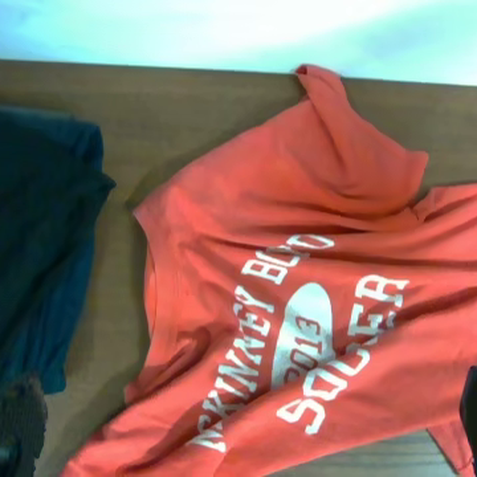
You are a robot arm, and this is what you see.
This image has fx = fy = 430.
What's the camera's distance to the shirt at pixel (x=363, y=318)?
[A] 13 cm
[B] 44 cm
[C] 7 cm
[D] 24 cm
B
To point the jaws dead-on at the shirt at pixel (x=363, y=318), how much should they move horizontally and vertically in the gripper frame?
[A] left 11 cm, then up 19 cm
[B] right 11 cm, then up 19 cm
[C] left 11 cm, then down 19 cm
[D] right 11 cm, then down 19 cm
D
